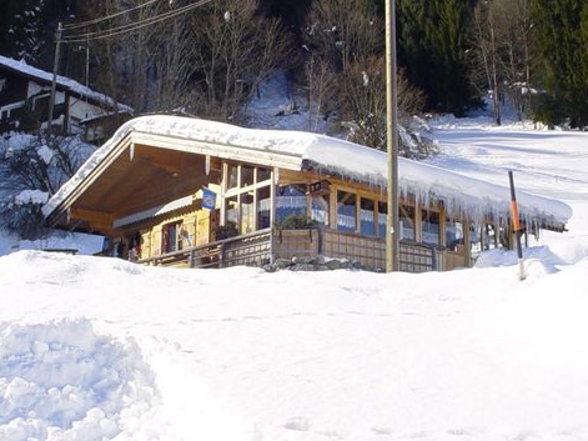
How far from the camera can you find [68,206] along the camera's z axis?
2041cm

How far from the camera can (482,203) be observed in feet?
53.8

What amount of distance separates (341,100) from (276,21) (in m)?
8.36

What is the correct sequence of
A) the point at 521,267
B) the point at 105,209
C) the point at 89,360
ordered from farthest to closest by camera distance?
1. the point at 105,209
2. the point at 521,267
3. the point at 89,360

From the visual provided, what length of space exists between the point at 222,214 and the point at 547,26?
128 feet

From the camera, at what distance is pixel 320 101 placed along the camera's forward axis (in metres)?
43.4

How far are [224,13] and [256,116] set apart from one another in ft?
20.8

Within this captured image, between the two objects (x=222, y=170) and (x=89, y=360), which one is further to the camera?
(x=222, y=170)

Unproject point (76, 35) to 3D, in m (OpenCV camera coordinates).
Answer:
(-11.91, -10.14, 42.52)

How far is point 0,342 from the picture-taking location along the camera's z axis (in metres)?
6.21

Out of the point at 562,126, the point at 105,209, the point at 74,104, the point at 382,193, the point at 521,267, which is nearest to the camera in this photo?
the point at 521,267

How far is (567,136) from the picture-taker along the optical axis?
42.8 meters

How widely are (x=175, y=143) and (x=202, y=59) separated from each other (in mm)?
26956

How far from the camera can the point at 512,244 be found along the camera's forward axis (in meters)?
20.0

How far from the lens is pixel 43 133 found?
3516cm

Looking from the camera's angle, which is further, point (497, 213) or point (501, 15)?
point (501, 15)

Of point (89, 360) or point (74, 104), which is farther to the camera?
point (74, 104)

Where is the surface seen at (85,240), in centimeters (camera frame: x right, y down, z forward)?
(-800, 76, 2975)

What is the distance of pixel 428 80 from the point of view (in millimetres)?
53079

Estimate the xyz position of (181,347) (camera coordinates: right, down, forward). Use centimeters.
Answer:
(-99, 112, 687)

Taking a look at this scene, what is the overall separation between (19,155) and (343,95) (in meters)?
17.5

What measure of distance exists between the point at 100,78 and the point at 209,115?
258 inches

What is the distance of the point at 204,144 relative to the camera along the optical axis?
637 inches
